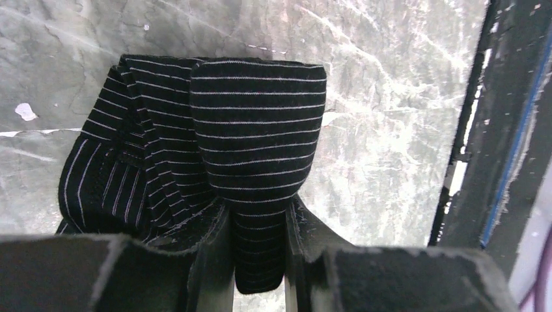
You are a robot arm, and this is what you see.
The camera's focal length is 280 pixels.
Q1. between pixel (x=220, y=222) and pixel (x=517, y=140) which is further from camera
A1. Pixel (x=517, y=140), it's more distant.

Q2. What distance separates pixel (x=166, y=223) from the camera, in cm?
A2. Around 11.9 cm.

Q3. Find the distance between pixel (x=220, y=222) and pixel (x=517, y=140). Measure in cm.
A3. Approximately 26.3 cm.

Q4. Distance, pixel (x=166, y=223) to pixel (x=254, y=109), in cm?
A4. About 6.3 cm apart.

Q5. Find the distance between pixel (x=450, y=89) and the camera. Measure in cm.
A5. Roughly 19.3 cm.

